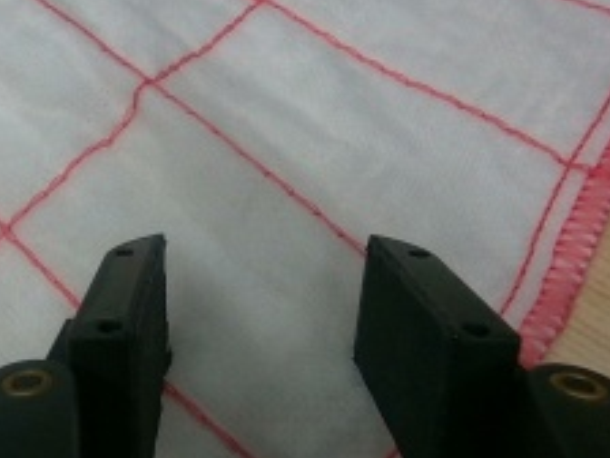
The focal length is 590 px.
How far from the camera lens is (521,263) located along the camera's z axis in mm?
125

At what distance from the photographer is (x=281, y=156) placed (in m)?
0.132

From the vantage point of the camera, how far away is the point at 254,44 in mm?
144

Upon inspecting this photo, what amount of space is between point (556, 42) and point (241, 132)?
81 millimetres

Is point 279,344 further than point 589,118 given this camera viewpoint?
No

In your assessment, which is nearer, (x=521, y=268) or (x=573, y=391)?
(x=573, y=391)

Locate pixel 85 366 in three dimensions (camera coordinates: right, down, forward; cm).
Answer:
(-2.6, 1.7, 6.7)

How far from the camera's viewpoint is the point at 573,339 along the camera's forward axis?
119mm

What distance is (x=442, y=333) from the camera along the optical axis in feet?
0.234

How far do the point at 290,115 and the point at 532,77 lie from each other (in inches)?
2.29

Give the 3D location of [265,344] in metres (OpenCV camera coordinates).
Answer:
(-0.008, 0.023, 0.116)

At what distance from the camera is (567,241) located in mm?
129

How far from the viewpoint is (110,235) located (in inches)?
4.81

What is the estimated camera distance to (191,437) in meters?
0.107

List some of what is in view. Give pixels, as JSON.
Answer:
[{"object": "cloth", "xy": [39, 113]}]

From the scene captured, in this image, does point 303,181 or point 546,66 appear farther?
point 546,66

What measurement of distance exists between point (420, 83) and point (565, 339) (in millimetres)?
64

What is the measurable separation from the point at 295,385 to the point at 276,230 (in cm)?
3.3
